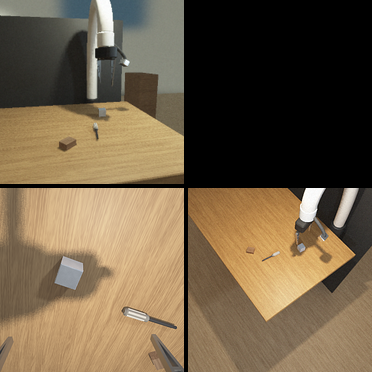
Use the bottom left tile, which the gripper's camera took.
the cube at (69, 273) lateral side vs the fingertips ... left
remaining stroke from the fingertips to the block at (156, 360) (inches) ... 4.8
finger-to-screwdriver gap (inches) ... 7.7
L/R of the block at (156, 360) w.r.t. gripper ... right
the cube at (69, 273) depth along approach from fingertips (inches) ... 4.4
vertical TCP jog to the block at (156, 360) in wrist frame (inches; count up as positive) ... -8.3
